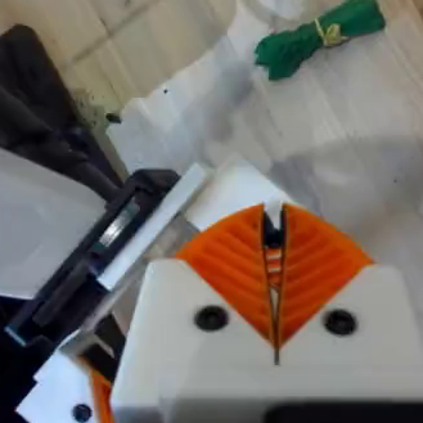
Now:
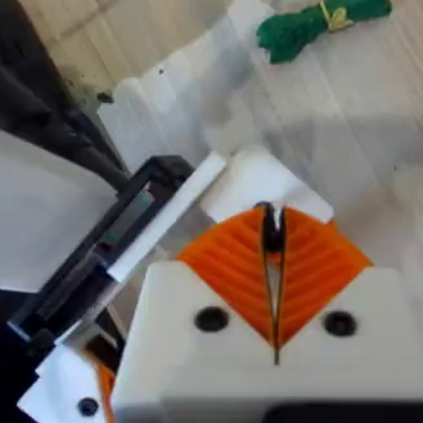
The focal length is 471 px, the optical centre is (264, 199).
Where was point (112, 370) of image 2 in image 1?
[106, 377]
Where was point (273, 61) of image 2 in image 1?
[271, 77]
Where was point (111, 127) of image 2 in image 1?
[119, 146]
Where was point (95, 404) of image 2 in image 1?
[89, 410]
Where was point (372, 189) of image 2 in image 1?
[372, 201]
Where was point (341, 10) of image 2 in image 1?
[334, 27]
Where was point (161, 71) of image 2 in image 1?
[165, 91]
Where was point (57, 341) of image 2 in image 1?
[56, 348]
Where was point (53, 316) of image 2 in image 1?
[49, 323]
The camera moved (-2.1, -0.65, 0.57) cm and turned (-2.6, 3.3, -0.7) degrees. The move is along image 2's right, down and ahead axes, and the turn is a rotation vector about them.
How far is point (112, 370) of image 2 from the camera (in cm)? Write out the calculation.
Same point in image 1: (106, 377)
Lens distortion: small
Without the rotation = (106, 377) rotated by (2.6, -3.3, 0.7) degrees = (76, 354)
Disparity in x = 76 - 112 = -36 px
Pixels from centre = 76 - 264 = -188 px
Depth = (focal length × move right - pixels from centre × move ahead) / disparity = (471 × (-2.1) - (-188) × 0.57) / (-36) = (-989.1 - (-107.16)) / (-36) = -881.94 / (-36) = 24.5 cm
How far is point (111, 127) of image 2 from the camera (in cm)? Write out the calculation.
Same point in image 1: (119, 146)
Lens distortion: small
Without the rotation = (119, 146) rotated by (2.6, -3.3, 0.7) degrees = (89, 121)
Disparity in x = 89 - 111 = -22 px
Pixels from centre = 89 - 264 = -175 px
Depth = (focal length × move right - pixels from centre × move ahead) / disparity = (471 × (-2.1) - (-175) × 0.57) / (-22) = (-989.1 - (-99.75)) / (-22) = -889.35 / (-22) = 40.4 cm
